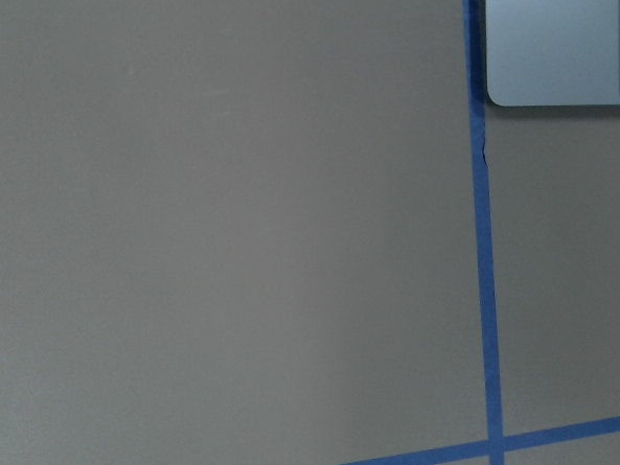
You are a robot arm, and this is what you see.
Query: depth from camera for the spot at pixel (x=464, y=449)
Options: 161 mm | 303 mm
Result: 303 mm
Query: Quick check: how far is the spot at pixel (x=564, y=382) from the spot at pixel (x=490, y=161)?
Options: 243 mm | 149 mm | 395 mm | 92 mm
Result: 149 mm
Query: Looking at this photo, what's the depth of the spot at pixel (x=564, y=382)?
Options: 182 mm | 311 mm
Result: 311 mm
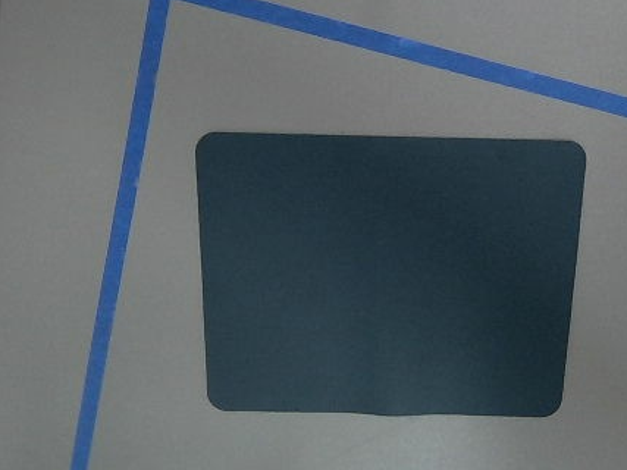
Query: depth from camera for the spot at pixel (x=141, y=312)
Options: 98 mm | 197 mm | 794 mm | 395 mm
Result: 395 mm
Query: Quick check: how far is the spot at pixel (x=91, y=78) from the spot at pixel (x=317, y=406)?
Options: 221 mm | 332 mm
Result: 221 mm
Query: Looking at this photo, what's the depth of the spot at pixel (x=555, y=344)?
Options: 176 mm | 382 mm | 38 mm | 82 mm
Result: 382 mm
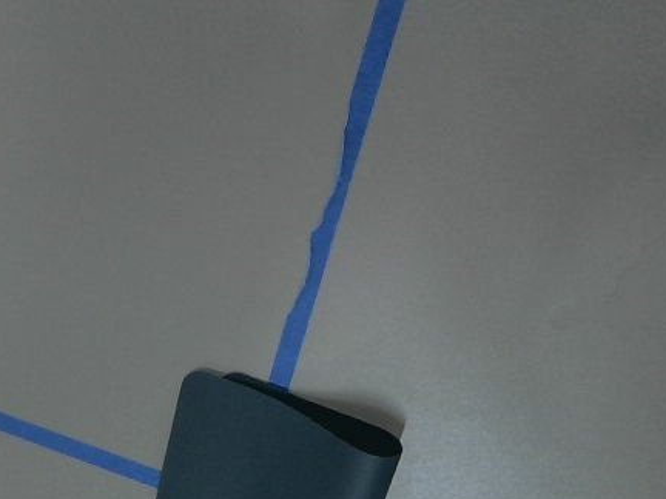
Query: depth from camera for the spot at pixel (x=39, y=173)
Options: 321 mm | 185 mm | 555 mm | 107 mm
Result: 321 mm
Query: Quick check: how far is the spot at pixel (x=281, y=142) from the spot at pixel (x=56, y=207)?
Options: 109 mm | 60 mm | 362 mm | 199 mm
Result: 109 mm
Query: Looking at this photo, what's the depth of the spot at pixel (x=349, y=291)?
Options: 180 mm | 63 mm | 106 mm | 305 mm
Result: 305 mm
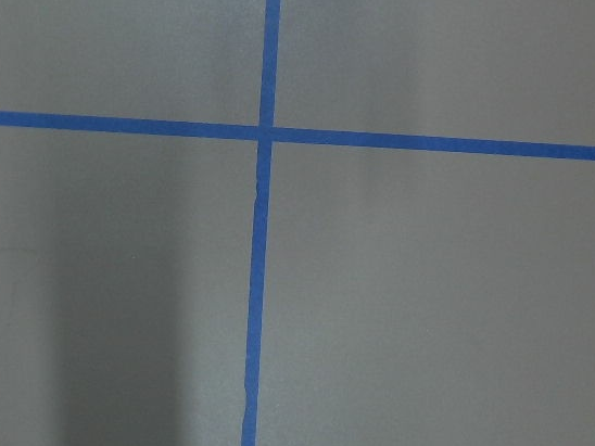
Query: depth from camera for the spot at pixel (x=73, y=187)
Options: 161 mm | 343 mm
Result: 343 mm
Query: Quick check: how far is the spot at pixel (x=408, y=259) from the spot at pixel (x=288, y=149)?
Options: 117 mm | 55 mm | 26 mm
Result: 117 mm
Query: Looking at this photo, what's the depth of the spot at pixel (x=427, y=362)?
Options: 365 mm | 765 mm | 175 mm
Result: 365 mm
